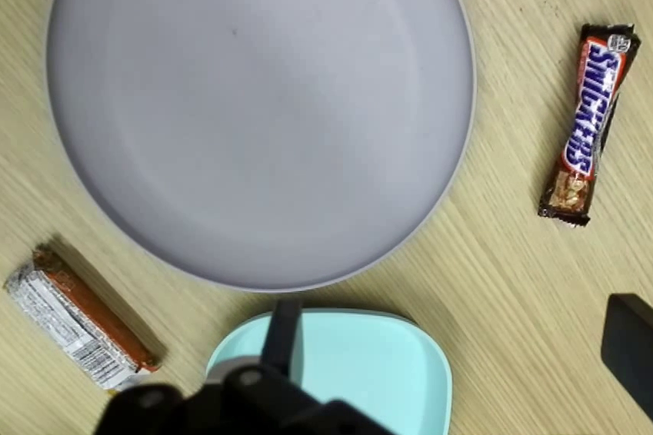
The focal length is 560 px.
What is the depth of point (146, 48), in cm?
34.8
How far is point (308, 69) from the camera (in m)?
0.36
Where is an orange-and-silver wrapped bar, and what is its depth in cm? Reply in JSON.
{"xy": [81, 320], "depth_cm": 39.2}
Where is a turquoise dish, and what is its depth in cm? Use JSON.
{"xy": [381, 370], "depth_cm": 44.7}
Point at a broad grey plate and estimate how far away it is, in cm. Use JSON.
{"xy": [281, 140], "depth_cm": 37.3}
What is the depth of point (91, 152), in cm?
36.5
